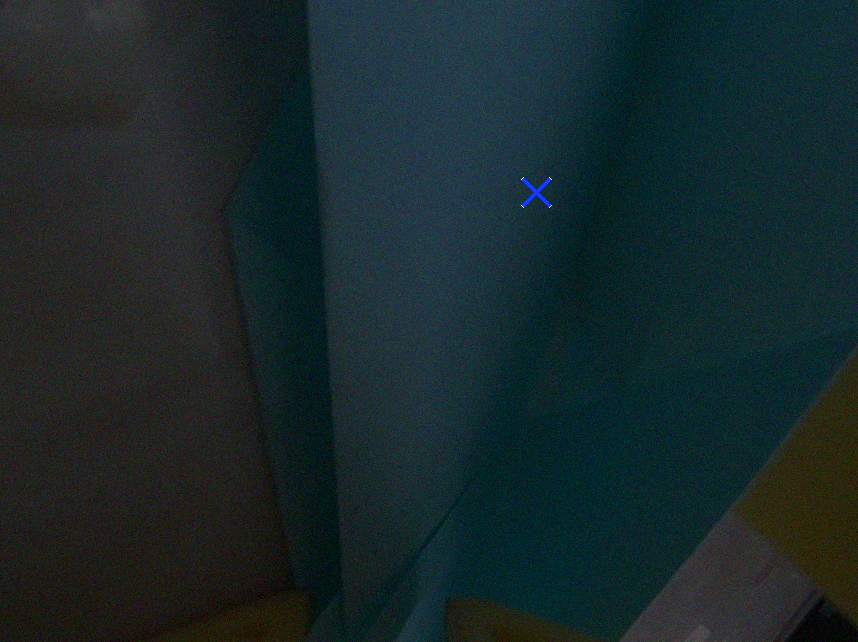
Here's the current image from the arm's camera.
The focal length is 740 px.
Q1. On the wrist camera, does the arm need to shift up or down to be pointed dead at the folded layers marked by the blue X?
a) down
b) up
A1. b) up

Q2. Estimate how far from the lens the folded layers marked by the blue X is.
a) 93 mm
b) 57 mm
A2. a) 93 mm

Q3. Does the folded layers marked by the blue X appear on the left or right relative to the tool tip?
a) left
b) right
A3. b) right

